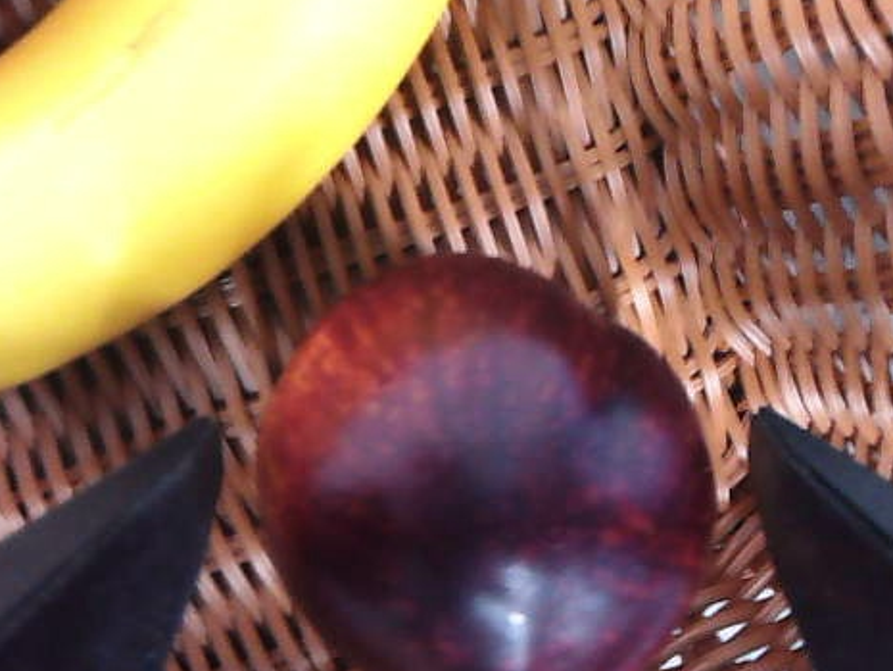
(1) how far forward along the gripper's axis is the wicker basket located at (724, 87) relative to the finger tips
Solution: 0.033 metres.
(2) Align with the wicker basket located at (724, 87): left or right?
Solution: Right.
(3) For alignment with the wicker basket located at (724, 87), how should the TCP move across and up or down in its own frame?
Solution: 0.037 metres right, 0.043 metres up.
